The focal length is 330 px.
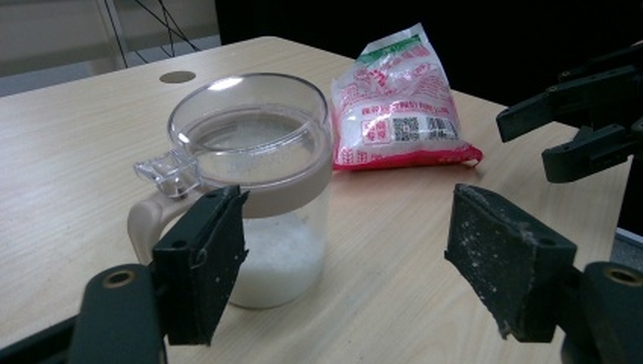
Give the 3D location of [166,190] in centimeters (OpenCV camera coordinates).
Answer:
(-6.0, 0.3, 12.6)

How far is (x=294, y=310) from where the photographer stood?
19.2 cm

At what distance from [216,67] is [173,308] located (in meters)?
0.494

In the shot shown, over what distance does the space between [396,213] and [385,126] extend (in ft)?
0.247

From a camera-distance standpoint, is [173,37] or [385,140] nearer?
[385,140]

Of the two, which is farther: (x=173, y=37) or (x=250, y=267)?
(x=173, y=37)

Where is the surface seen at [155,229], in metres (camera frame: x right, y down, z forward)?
(-0.064, 0.018, 0.127)

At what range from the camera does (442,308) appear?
0.197 m

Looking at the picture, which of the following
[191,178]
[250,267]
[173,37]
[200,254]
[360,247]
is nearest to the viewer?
[200,254]

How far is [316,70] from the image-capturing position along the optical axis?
0.510m

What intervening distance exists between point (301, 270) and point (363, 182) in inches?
5.04

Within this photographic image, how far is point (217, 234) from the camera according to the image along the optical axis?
81 millimetres

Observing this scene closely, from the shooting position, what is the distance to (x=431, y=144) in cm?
28.2

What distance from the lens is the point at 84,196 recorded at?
10.31 inches

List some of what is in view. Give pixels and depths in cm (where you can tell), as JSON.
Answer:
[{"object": "pink bag", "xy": [398, 102], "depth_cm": 29.6}, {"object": "clear jug", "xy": [252, 182]}]

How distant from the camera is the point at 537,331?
66 mm

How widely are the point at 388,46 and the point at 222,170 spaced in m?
0.322

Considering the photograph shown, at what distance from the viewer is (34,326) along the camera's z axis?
0.178m
